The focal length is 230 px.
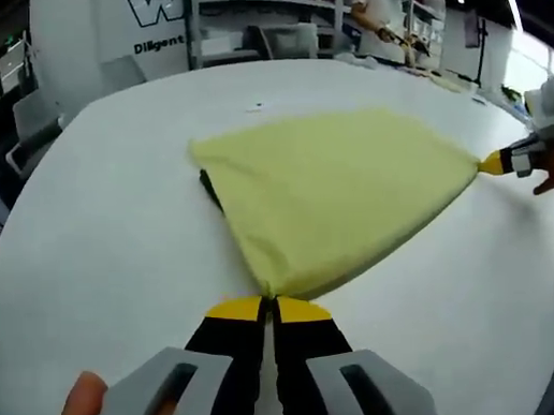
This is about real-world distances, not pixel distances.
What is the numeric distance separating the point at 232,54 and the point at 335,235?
199.0 cm

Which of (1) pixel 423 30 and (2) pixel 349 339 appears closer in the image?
(2) pixel 349 339

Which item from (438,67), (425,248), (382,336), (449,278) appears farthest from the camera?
(438,67)

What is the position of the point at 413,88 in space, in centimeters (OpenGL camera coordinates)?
(49.6, 41.6, -62.5)

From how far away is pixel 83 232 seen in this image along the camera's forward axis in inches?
6.28

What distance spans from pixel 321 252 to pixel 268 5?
2.899 metres

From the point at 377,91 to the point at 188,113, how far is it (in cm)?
46.8

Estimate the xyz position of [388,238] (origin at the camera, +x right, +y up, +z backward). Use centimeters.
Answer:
(8.2, -2.4, -15.4)

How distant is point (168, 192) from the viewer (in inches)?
7.94

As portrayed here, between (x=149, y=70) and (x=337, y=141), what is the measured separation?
96.07 inches

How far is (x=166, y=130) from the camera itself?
12.15 inches

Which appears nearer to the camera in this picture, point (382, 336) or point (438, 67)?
point (382, 336)

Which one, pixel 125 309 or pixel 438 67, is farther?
pixel 438 67

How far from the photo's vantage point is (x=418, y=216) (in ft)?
0.556

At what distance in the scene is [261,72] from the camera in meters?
0.631

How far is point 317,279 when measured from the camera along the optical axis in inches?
5.24

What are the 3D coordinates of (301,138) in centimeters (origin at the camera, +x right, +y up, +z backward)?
(2.7, 7.6, -24.6)

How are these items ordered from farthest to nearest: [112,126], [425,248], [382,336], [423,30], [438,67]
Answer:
[438,67] → [423,30] → [112,126] → [425,248] → [382,336]

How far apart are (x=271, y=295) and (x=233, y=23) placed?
2719mm

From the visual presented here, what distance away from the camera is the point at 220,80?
0.548 meters

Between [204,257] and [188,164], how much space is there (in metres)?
0.127

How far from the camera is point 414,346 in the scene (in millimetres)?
100

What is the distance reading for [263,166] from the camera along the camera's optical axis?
0.208 metres
